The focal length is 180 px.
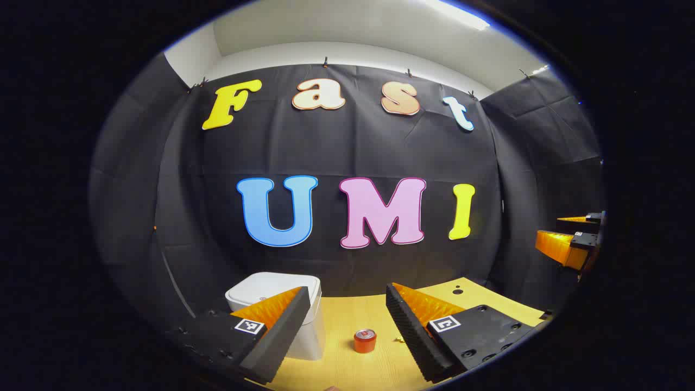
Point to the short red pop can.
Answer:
(365, 340)

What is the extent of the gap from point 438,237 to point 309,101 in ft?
2.924

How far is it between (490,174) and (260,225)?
3.784ft

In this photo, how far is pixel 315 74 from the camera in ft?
2.103

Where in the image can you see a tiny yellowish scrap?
[399, 340]

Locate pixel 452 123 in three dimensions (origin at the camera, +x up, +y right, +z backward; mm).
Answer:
(438, 532, -686)

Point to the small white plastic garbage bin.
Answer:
[271,290]

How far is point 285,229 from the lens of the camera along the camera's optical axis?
642mm

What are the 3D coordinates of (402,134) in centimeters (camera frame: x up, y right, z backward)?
(31.4, 23.5, -67.2)

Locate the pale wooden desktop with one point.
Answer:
[347, 364]

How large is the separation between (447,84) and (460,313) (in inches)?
47.04

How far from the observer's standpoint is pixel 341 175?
656 mm

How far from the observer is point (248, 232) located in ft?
2.063

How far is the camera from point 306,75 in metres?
0.636

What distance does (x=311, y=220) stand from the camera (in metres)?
0.654

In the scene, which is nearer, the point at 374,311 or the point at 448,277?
the point at 374,311

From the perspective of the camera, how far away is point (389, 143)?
668 mm

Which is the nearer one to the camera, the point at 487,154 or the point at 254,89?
the point at 254,89

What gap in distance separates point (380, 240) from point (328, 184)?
1.075 ft

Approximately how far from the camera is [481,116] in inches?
27.42
